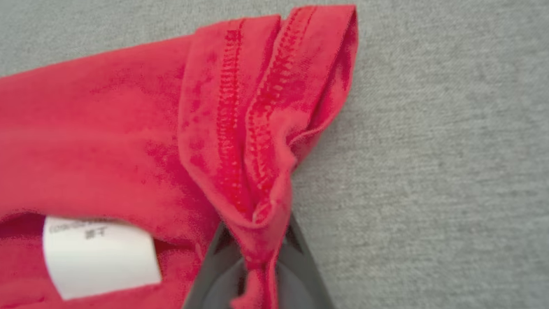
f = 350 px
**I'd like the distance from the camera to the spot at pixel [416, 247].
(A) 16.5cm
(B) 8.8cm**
B

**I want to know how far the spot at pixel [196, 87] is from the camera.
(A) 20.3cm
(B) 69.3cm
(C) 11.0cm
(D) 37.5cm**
C

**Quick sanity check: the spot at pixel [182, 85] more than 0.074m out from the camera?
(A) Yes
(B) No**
A

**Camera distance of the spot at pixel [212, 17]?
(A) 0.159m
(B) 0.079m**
A

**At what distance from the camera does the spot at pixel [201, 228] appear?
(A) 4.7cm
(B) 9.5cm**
B

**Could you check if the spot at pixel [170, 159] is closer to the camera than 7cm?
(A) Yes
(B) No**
B

